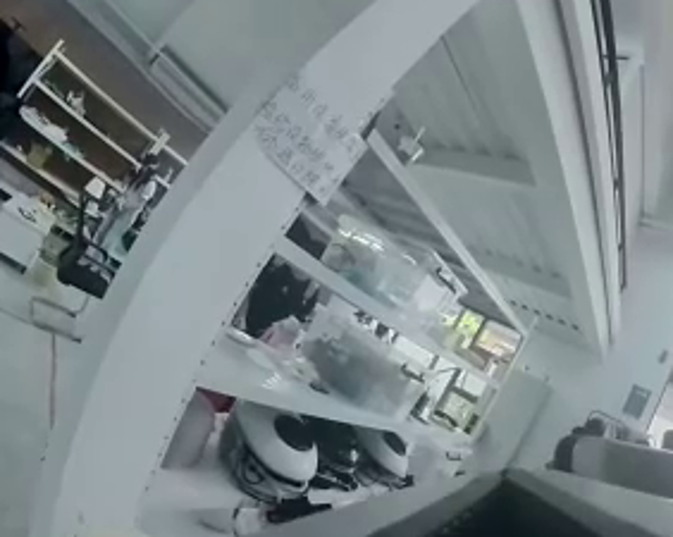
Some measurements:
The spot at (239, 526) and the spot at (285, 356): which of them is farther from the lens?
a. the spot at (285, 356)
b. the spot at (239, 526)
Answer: a.
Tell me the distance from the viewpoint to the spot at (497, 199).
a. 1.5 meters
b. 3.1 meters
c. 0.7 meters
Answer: b.
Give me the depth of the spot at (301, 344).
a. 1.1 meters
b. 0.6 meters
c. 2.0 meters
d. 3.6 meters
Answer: c.
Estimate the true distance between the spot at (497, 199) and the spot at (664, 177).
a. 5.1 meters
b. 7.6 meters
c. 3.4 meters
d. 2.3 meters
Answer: c.
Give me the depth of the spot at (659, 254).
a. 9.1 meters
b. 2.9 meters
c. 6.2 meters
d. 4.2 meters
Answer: d.
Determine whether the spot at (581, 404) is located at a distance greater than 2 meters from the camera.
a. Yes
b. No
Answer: a.
